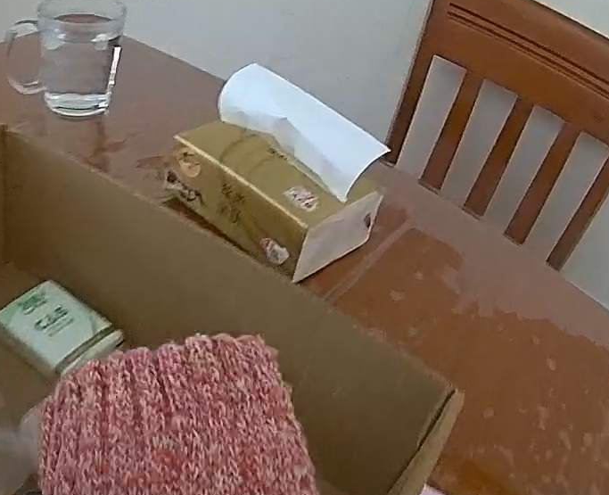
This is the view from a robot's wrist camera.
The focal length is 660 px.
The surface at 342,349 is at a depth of 0.296 meters.
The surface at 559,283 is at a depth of 0.571 meters.
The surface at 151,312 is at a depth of 0.352 meters.
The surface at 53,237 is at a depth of 0.367 meters.
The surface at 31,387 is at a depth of 0.335 meters.
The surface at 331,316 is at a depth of 0.292 meters.
